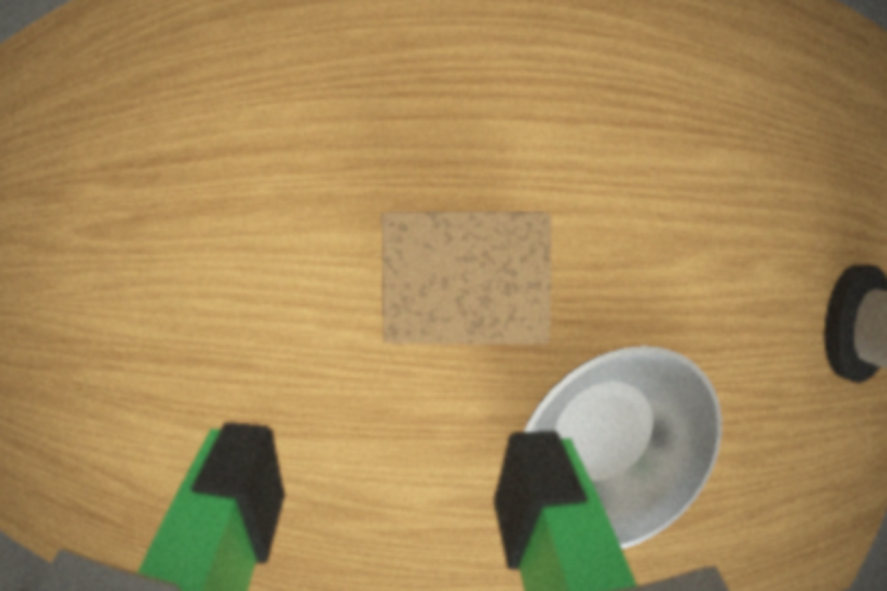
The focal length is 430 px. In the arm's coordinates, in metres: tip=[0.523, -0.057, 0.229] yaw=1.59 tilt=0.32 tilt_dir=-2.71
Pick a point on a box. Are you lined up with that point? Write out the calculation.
Box: pixel (467, 277)
Spot straight below the gripper: (429, 335)
Offset right in the picture: about 0.017 m
Offset up in the picture: about 0.036 m
Picture right, in the arm's axes = (cos(yaw), sin(yaw)) = (cos(1.59), sin(1.59)) = (-0.019, 1.000)
Picture up, in the arm's axes = (-sin(yaw), cos(yaw)) = (-1.000, -0.019)
Move = offset right * picture right + offset up * picture up = 0.017 * (-0.019, 1.000) + 0.036 * (-1.000, -0.019) = (-0.036, 0.016) m
Goal = tip + move = (0.523, -0.057) + (-0.036, 0.016) = (0.487, -0.041) m
Length of the move = sqrt((-0.036)^2 + 0.016^2) = 0.039 m
Lined up (within 0.02 m)? 0.039 >= 0.02, so no
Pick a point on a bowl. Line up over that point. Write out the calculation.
Bowl: pixel (637, 434)
Spot straight below the gripper: (429, 335)
Offset right in the picture: about 0.130 m
Offset up in the picture: about -0.057 m
Picture right, in the arm's axes = (cos(yaw), sin(yaw)) = (cos(1.59), sin(1.59)) = (-0.019, 1.000)
Picture up, in the arm's axes = (-sin(yaw), cos(yaw)) = (-1.000, -0.019)
Move = offset right * picture right + offset up * picture up = 0.130 * (-0.019, 1.000) + (-0.057) * (-1.000, -0.019) = (0.055, 0.131) m
Goal = tip + move = (0.523, -0.057) + (0.055, 0.131) = (0.578, 0.074) m
Length of the move = sqrt(0.055^2 + 0.131^2) = 0.142 m
Already lined up (within 0.02 m)? 0.142 >= 0.02, so no
